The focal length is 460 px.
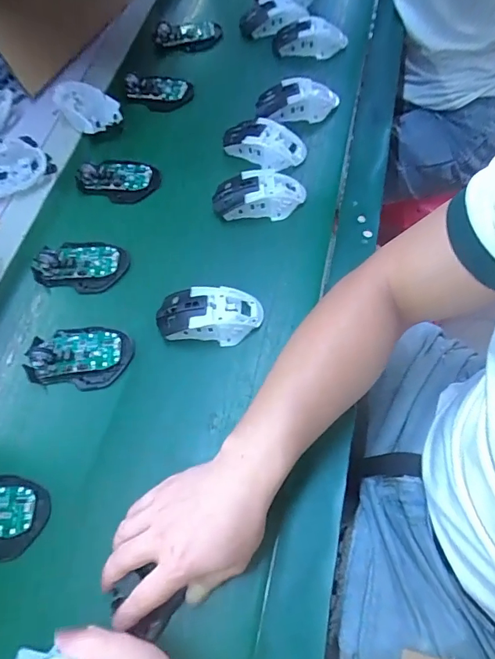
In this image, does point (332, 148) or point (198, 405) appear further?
point (332, 148)

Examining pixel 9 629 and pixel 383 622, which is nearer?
pixel 9 629

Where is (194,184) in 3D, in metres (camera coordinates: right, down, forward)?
(-0.074, -0.205, 0.645)

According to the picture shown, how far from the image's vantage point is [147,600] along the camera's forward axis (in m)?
0.349

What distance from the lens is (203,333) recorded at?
506 millimetres

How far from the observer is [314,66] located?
0.685 m

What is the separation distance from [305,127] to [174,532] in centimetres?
54.2

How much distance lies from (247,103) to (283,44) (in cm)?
10.1

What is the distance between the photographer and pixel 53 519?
1.425 ft

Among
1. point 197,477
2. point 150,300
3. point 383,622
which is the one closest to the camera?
point 197,477

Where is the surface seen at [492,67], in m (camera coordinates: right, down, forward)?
(0.371, -0.397, 0.690)

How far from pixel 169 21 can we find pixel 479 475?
2.621 feet

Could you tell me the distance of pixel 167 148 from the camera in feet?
2.246

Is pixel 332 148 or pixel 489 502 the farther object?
pixel 332 148

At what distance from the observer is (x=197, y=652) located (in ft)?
1.247

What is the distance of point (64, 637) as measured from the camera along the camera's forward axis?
0.356 meters

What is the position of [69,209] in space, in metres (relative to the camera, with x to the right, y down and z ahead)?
(-0.239, -0.162, 0.612)

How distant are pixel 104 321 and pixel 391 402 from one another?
1.151ft

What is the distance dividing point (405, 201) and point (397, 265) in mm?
541

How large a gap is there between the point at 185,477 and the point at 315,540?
0.471 feet

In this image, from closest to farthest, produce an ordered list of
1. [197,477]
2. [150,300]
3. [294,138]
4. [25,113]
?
[197,477], [150,300], [294,138], [25,113]

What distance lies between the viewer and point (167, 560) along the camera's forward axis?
346 millimetres

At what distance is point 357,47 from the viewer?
702mm
